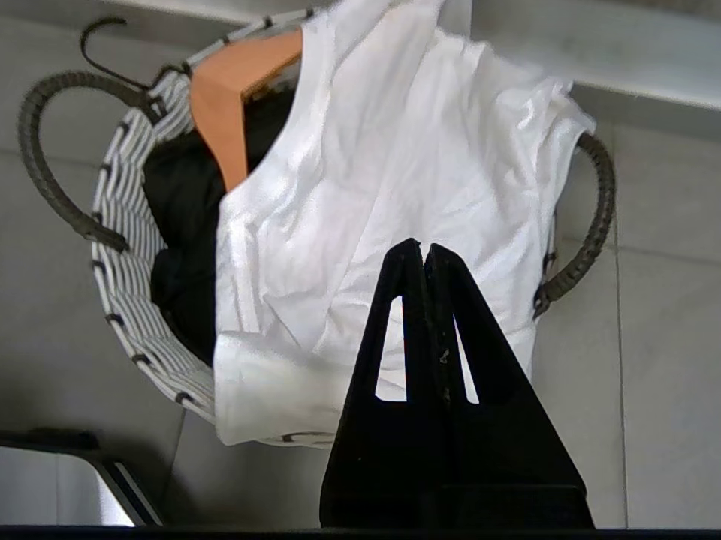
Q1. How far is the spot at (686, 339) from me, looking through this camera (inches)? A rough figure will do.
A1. Roughly 27 inches from the viewpoint.

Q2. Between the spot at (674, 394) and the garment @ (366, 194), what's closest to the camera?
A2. The garment @ (366, 194) is in front.

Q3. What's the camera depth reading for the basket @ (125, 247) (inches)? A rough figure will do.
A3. 15 inches, roughly.

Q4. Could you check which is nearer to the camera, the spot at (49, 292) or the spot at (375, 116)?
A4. Going with the spot at (375, 116).

